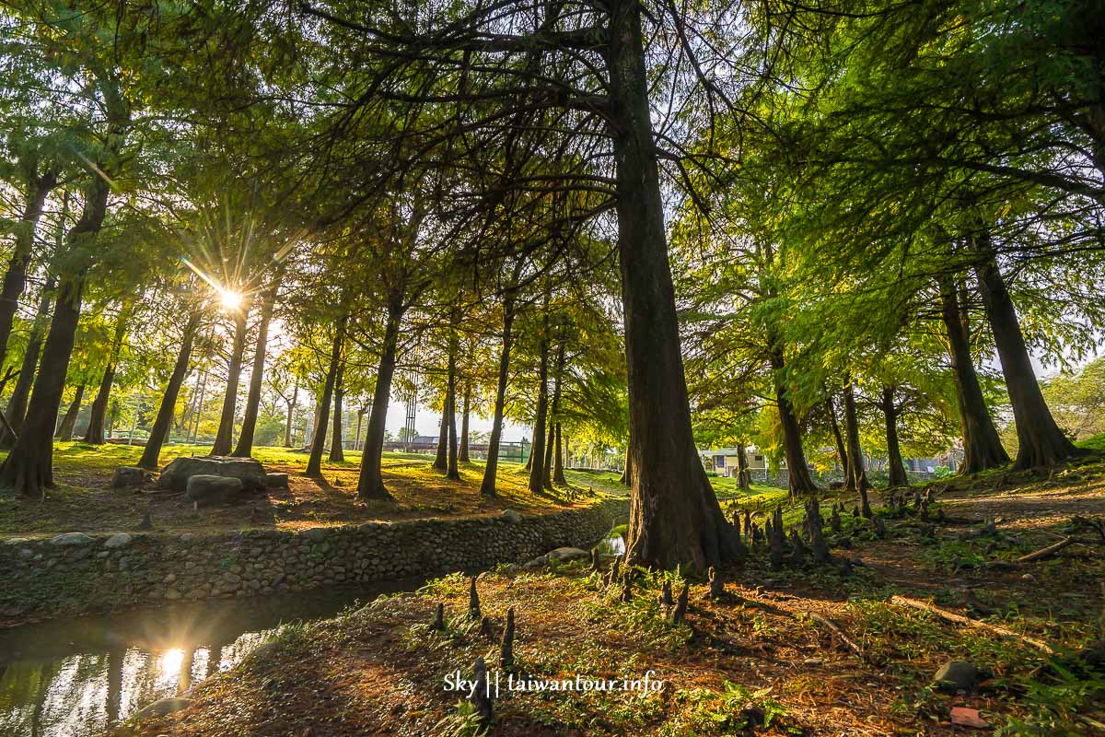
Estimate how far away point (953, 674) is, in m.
2.240
